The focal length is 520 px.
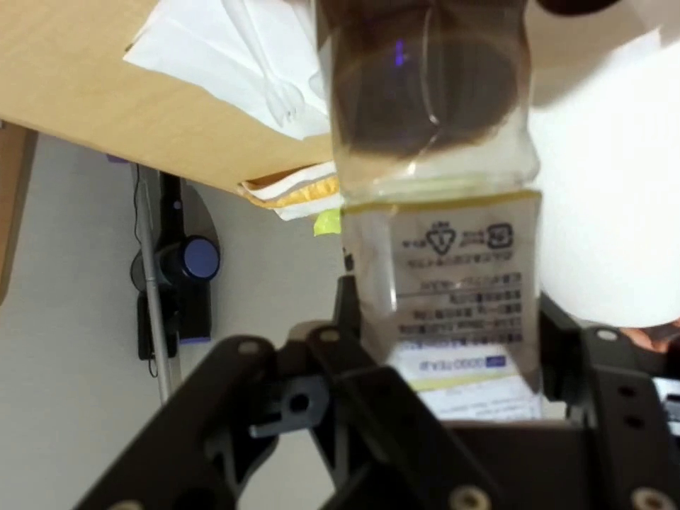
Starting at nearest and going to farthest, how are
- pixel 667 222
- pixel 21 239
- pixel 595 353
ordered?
1. pixel 595 353
2. pixel 667 222
3. pixel 21 239

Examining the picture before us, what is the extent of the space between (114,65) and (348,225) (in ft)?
1.004

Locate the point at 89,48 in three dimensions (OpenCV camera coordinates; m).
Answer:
(-0.167, -0.138, 0.347)

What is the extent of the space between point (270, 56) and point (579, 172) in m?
0.208

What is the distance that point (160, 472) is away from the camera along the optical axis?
0.082m

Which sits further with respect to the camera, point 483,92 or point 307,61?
point 307,61

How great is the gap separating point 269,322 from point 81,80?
67.6 cm

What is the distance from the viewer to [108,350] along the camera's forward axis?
3.619 ft

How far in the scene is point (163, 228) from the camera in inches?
45.95

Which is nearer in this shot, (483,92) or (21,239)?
(483,92)

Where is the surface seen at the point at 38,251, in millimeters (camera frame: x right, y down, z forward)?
(-603, -6, 1042)

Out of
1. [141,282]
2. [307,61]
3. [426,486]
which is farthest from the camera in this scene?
[141,282]

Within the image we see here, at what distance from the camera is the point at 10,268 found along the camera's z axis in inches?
39.30

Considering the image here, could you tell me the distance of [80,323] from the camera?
107.5 cm

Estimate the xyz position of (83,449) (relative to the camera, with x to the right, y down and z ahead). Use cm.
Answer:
(-50.7, 38.6, 103.1)

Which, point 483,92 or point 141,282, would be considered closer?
point 483,92

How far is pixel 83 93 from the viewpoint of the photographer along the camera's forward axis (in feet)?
1.295

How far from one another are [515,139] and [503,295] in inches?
1.55

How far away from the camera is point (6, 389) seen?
37.81 inches

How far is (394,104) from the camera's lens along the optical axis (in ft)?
0.418

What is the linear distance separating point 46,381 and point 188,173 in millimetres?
711

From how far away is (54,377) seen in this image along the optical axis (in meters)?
1.021

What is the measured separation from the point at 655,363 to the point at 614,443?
50mm
